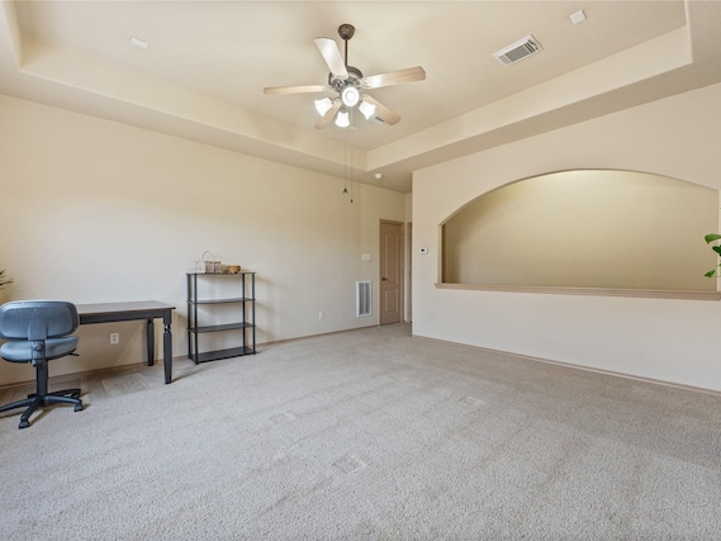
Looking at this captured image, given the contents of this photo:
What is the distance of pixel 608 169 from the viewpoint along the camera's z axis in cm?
376

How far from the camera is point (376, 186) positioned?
673cm

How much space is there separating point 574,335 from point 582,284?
2.15 meters

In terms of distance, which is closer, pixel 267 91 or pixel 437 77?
pixel 267 91

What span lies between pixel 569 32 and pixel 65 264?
17.3 feet

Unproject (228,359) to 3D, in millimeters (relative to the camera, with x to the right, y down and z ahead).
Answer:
(-1706, 1143, 4273)

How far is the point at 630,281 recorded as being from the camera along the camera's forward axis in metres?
5.34

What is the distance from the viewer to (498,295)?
4.76m

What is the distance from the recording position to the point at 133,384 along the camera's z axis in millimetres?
3303

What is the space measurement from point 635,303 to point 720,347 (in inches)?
27.8

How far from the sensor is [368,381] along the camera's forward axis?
3.43m

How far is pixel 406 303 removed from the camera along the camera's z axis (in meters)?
7.51

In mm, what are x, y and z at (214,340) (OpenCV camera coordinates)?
(-2032, 968, 4598)

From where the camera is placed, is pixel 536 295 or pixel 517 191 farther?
pixel 517 191

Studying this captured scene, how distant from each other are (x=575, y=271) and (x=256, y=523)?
605cm

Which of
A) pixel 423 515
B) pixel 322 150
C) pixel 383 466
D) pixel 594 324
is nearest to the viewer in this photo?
pixel 423 515

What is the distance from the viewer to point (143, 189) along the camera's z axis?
3.97m

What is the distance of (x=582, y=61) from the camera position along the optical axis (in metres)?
3.24

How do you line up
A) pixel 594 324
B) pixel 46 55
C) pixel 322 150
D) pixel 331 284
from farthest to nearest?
1. pixel 331 284
2. pixel 322 150
3. pixel 594 324
4. pixel 46 55

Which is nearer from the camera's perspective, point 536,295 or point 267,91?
point 267,91

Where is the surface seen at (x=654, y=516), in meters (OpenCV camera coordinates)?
(1.39, 1.16, 1.64)

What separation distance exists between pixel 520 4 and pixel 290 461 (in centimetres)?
355

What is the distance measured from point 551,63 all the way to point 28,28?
4.56 m
